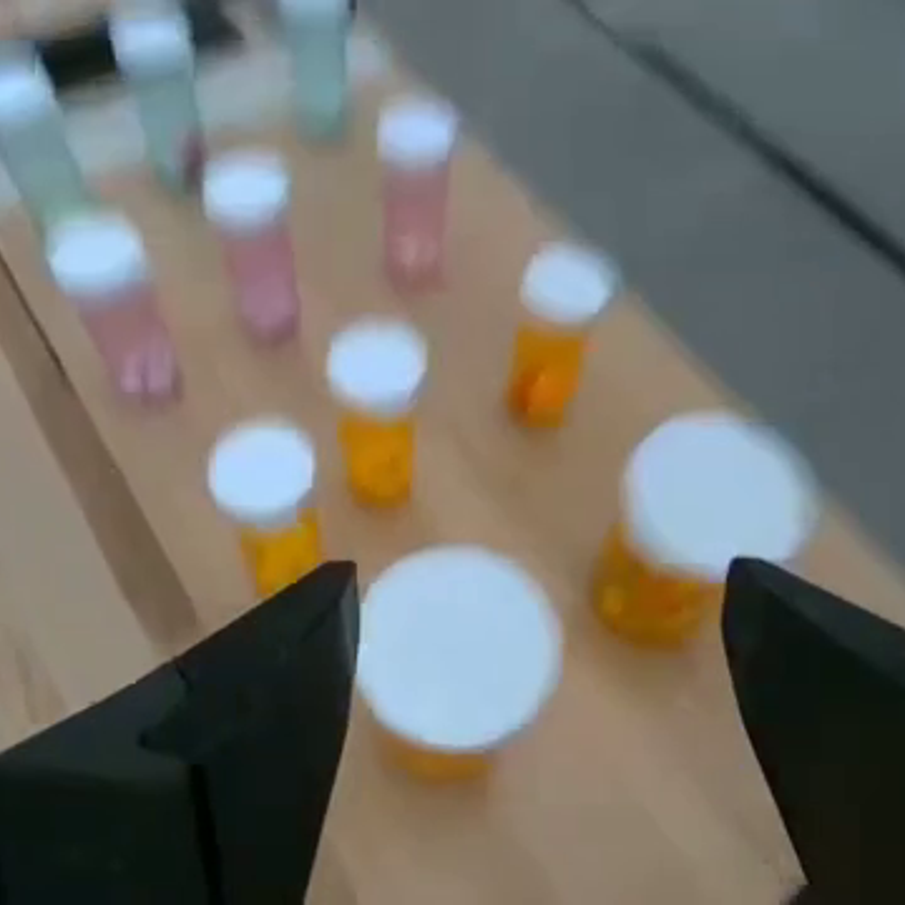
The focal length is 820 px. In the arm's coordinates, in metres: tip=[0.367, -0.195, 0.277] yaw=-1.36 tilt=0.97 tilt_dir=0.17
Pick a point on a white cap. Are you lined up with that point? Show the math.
White cap: pixel (461, 652)
Going straight down, the gripper lands at: (496, 747)
Offset right in the picture ≈ -0.008 m
Offset up in the picture ≈ 0.020 m
Picture right, in the arm's axes = (cos(yaw), sin(yaw)) = (cos(-1.36), sin(-1.36)) = (0.209, -0.978)
Picture up, in the arm's axes = (-sin(yaw), cos(yaw)) = (0.978, 0.209)
Move = offset right × picture right + offset up × picture up = -0.008 × (0.209, -0.978) + 0.020 × (0.978, 0.209) = (0.018, 0.012) m
New position = tip + move = (0.367, -0.195) + (0.018, 0.012) = (0.385, -0.183) m
Distance to move = √(0.018² + 0.012²) = 0.022 m
Lined up (within 0.02 m)? 0.022 ≥ 0.02, so no
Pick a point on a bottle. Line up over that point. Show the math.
Bottle: pixel (96, 247)
Going straight down, the gripper lands at: (496, 747)
Offset right in the picture ≈ -0.114 m
Offset up in the picture ≈ 0.134 m
Picture right, in the arm's axes = (cos(yaw), sin(yaw)) = (cos(-1.36), sin(-1.36)) = (0.209, -0.978)
Picture up, in the arm's axes = (-sin(yaw), cos(yaw)) = (0.978, 0.209)
Move = offset right × picture right + offset up × picture up = -0.114 × (0.209, -0.978) + 0.134 × (0.978, 0.209) = (0.107, 0.139) m
New position = tip + move = (0.367, -0.195) + (0.107, 0.139) = (0.474, -0.056) m
Distance to move = √(0.107² + 0.139²) = 0.175 m
Lined up before moving (within 0.02 m)? 0.175 ≥ 0.02, so no
